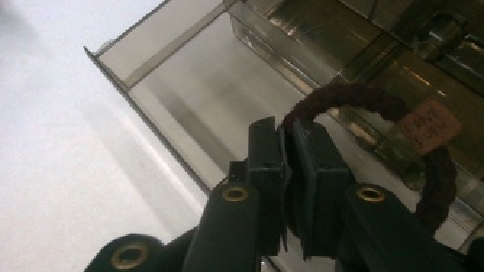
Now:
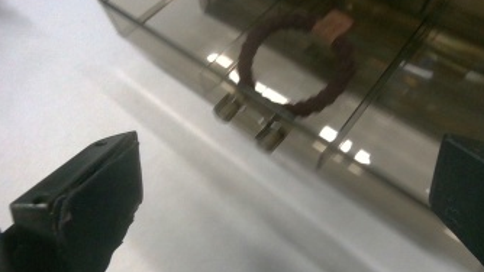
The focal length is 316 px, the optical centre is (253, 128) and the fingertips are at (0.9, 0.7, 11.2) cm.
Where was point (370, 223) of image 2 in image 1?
out of view
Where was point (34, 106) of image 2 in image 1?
[26, 155]
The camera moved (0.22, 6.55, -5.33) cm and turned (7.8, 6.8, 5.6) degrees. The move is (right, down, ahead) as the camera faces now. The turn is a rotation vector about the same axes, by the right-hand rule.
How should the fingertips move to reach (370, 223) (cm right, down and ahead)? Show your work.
Same point in image 1: out of view, so can't triangulate
Depth by eye ~ 16.2 cm
Right of the camera = (x - centre x) * depth / focal length = (370 - 253) * 16.2 / 316 = 6.0 cm
Down from the camera = (y - centre y) * depth / focal length = (223 - 128) * 16.2 / 316 = 4.9 cm
Offset = (right, down, depth) - fingertips = (6.0, 4.9, 16.2) - (0.9, 0.7, 11.2) = (5.1, 4.2, 5.0) cm
Between the fingers? no
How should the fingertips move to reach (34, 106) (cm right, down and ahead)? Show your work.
Same point in image 1: (26, 155)
Lens distortion: small
Corrected for the turn = (26, 155) rotated by (-7.8, -6.8, -5.6) degrees = (-38, 231)
Shift in y = 231 - 106 = 125 px
Pixels from centre = 231 - 128 = 103 px
Depth = (focal length * move down - pixels from centre * move ahead) / shift = (316 * 6.55 - 103 * (-5.33)) / 125 = (2069.8 - (-548.99)) / 125 = 2618.79 / 125 = 21.0 cm
Right of the camera ~ -14.7 cm
Down from the camera ~ -1.5 cm
Offset = (right, down, depth) - fingertips = (-14.7, -1.5, 21.0) - (0.9, 0.7, 11.2) = (-15.6, -2.2, 9.8) cm
Between the fingers? no
